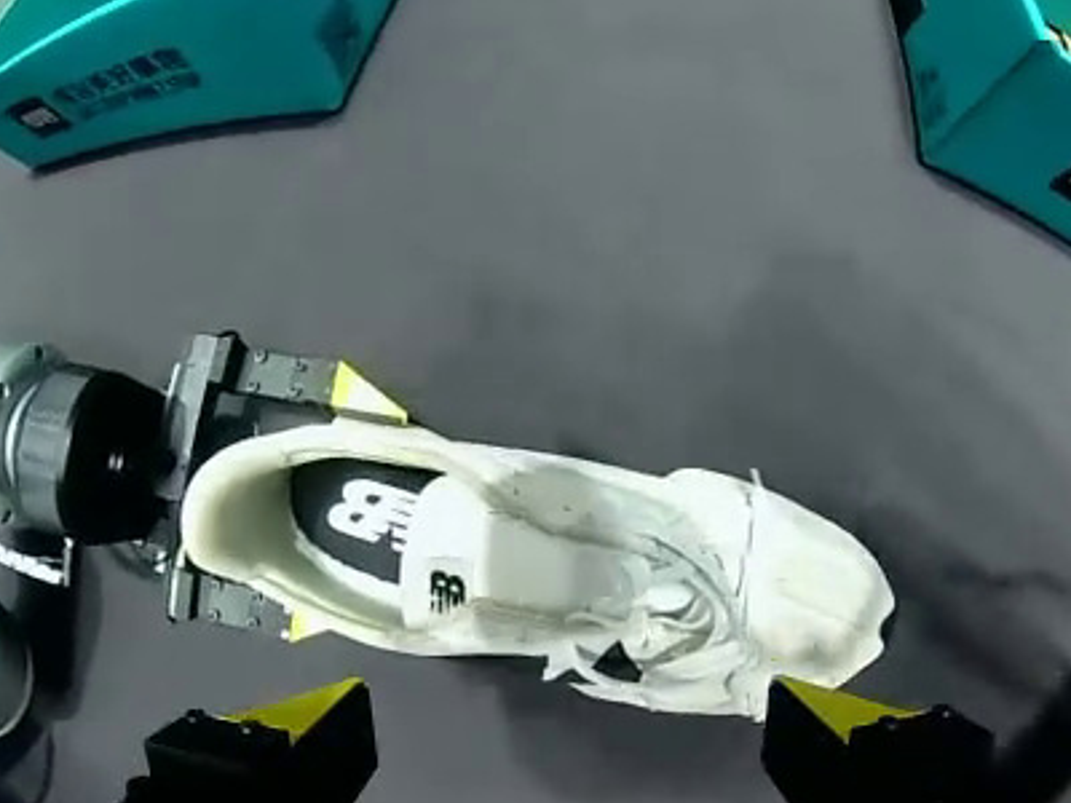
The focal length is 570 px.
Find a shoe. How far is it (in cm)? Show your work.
Position in the image: (558, 563)
Edge pixels: (517, 656), (557, 456)
Span in the image = √((557 − 517)² + (656 − 456)²) = 204 px
Actual span ≈ 6.9 cm
Distance from the camera = focal length × actual span / span in the image = 570 × 6.9 / 204 = 19.3 cm
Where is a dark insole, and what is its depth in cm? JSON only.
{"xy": [365, 507], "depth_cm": 23.1}
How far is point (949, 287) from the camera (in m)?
0.266
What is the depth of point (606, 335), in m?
0.271
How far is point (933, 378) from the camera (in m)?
0.266
